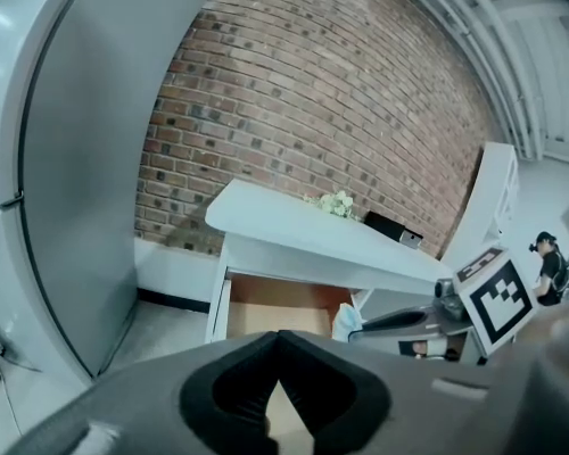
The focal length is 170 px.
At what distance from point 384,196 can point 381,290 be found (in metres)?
0.73

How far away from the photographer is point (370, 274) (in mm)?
327

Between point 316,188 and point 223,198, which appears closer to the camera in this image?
point 223,198

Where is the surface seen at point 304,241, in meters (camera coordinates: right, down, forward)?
(0.023, 0.016, 0.194)

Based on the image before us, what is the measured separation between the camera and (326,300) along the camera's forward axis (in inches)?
16.09

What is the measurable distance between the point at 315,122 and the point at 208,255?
2.607ft

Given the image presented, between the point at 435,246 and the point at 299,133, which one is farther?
the point at 435,246

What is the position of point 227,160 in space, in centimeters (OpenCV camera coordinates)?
(-23.6, -28.1, 68.3)

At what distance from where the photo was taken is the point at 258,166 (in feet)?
2.37

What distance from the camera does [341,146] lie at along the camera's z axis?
774 mm

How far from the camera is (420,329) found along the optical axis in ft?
0.41

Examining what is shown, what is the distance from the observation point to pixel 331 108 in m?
0.70

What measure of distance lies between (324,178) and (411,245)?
0.55 m

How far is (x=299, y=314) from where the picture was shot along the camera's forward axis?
1.289ft

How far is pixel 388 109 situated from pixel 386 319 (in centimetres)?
102.9

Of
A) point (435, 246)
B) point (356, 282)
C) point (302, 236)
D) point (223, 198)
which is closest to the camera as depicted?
point (302, 236)

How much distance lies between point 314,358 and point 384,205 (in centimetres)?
107.1

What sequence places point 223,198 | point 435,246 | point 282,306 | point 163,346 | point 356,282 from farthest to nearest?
point 435,246 > point 163,346 > point 282,306 > point 356,282 > point 223,198

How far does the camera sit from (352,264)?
0.30 metres

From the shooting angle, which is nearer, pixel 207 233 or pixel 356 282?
pixel 356 282

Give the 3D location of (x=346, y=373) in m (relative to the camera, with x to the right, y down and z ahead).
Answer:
(0.023, 0.053, 0.048)

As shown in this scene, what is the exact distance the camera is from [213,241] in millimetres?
781

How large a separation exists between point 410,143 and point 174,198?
50.19 inches
